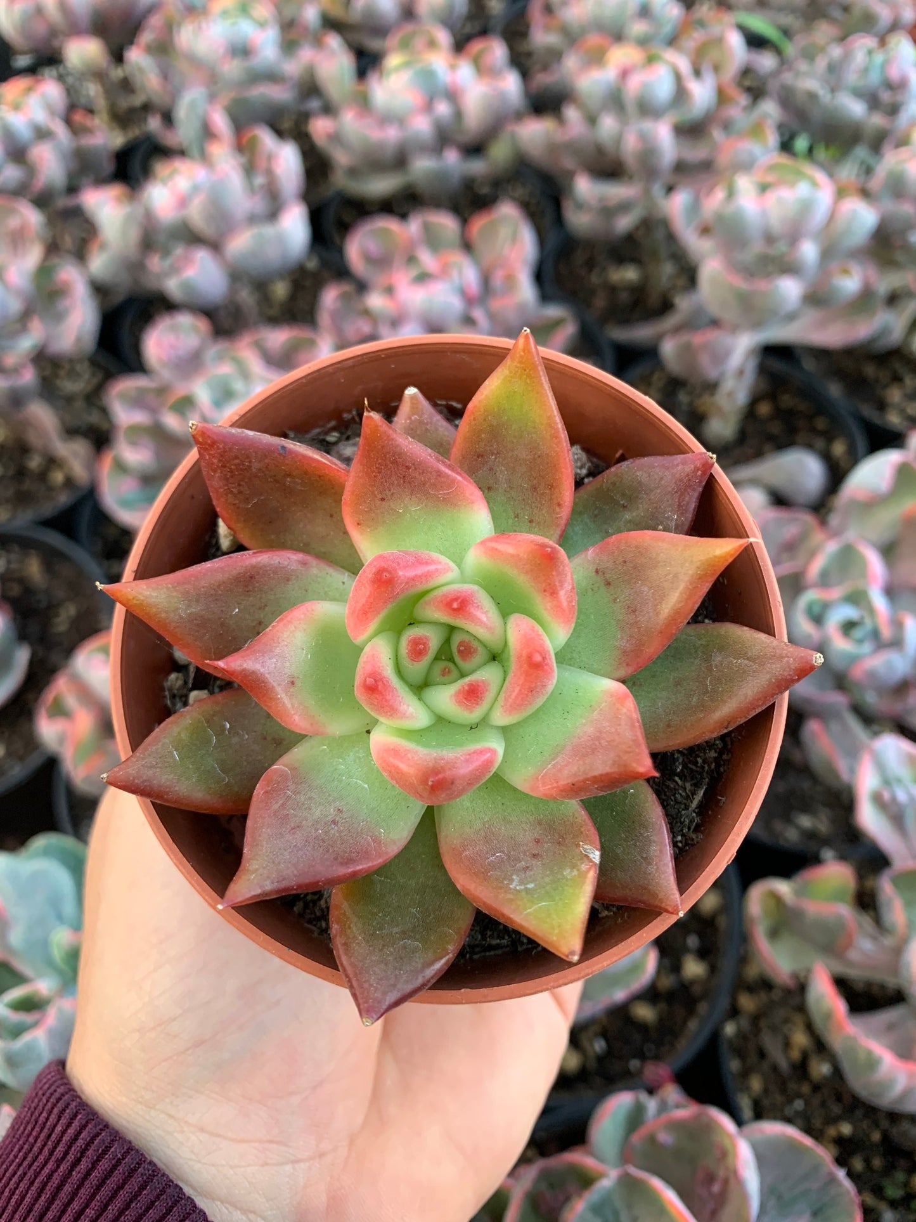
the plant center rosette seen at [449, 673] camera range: 18.0 cm.
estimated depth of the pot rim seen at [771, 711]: 18.5 cm.
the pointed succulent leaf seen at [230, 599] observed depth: 17.8 cm.
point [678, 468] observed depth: 18.2 cm.
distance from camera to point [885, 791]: 26.3 cm.
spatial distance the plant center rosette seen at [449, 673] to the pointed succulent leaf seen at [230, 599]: 3.3 cm.
